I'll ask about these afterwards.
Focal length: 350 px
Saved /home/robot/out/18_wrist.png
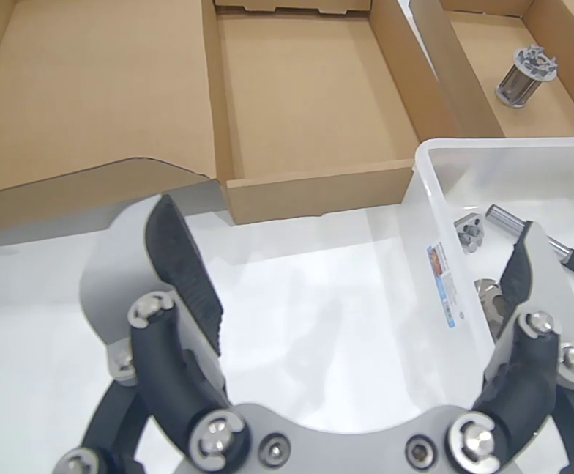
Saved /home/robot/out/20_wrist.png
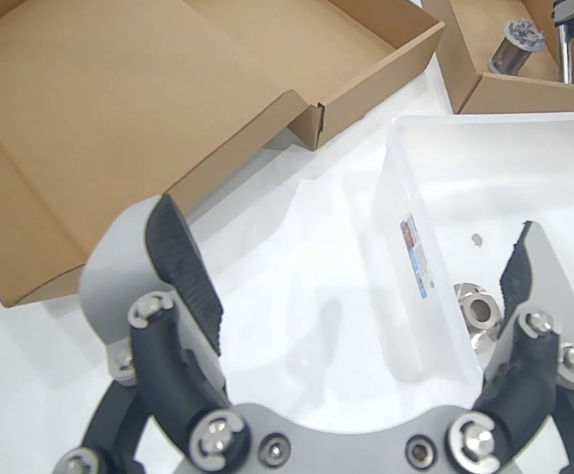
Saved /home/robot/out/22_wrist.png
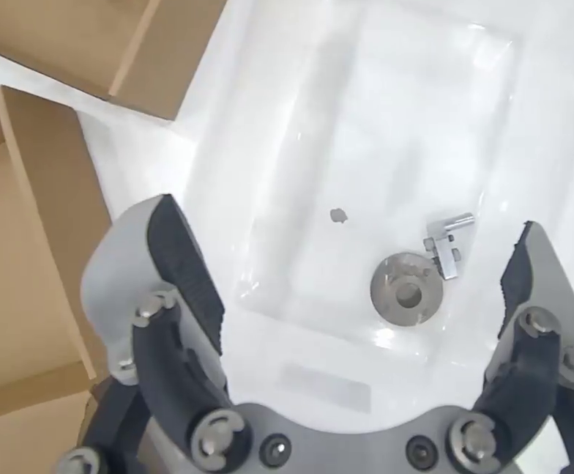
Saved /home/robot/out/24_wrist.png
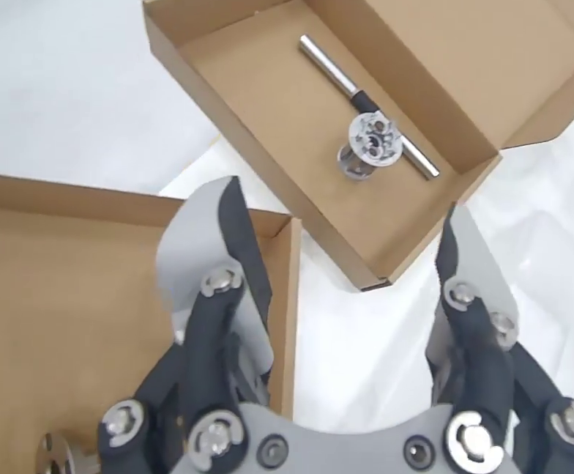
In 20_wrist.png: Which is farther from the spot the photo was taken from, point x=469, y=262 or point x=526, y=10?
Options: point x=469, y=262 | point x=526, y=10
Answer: point x=526, y=10
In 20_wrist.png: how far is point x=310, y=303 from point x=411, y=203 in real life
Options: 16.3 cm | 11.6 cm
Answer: 11.6 cm
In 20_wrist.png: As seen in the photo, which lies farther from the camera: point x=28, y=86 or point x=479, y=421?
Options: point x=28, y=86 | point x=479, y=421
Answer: point x=28, y=86
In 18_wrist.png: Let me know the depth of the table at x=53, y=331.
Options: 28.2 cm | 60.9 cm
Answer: 28.2 cm
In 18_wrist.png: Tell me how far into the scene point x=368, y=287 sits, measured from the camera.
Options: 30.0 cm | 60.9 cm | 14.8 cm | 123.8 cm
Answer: 30.0 cm
